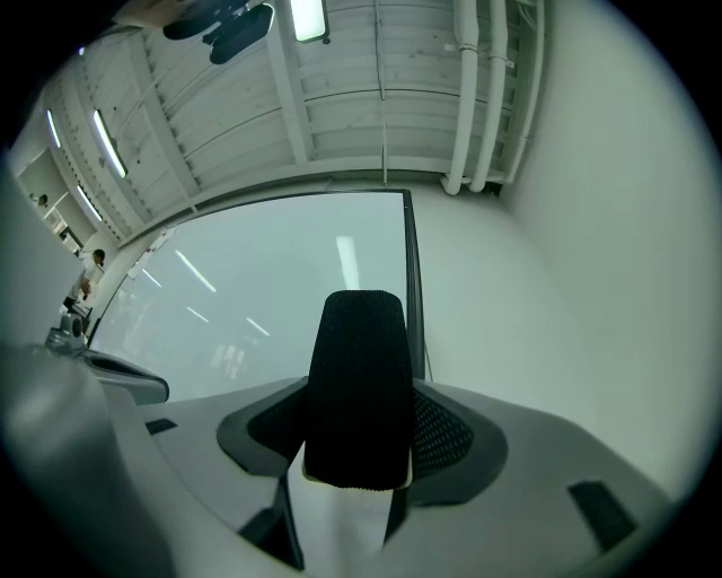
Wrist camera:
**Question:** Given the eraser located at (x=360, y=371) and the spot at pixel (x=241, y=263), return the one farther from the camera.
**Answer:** the spot at pixel (x=241, y=263)

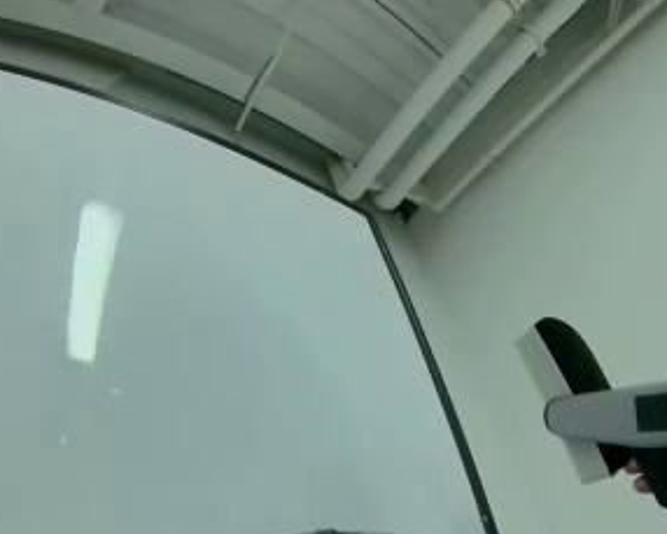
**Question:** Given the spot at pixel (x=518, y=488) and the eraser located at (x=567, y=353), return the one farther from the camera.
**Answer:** the spot at pixel (x=518, y=488)

